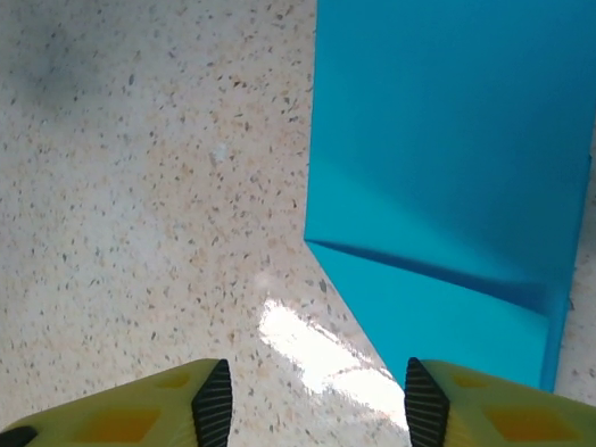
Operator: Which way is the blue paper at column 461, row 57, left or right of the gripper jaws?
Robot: Right.
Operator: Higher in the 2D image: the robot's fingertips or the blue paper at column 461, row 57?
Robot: The blue paper at column 461, row 57.
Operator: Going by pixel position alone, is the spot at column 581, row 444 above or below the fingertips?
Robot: Below.
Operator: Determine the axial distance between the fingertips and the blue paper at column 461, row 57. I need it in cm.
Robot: 8.2 cm.
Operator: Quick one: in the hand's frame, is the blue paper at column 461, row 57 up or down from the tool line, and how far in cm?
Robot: Up: 5.5 cm.
